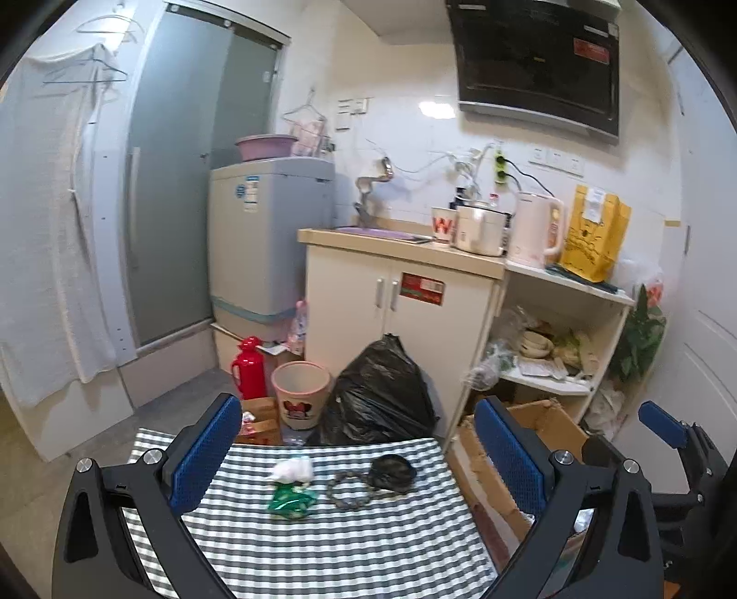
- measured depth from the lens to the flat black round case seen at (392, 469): 38 cm
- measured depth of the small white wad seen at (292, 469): 37 cm
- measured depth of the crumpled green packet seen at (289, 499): 33 cm
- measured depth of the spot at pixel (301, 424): 110 cm
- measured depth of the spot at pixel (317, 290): 110 cm
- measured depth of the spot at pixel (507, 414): 9 cm
